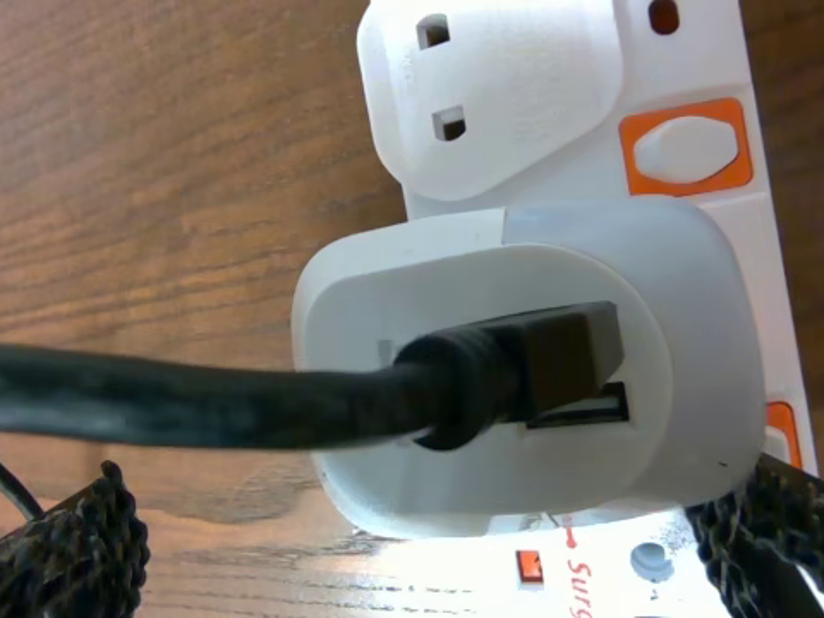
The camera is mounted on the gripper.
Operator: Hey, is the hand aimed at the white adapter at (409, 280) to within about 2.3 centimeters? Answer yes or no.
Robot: No
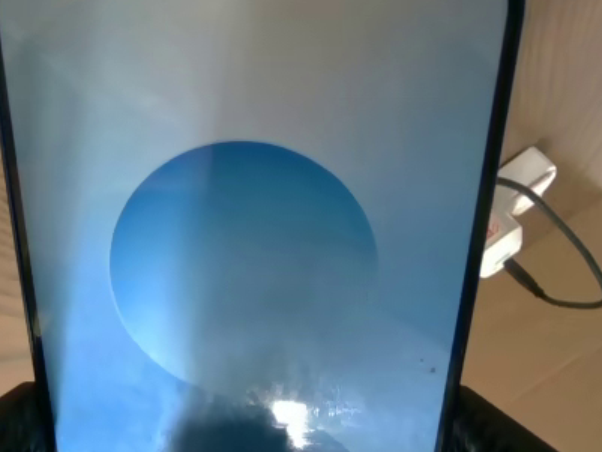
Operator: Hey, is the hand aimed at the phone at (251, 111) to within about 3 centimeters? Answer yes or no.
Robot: No
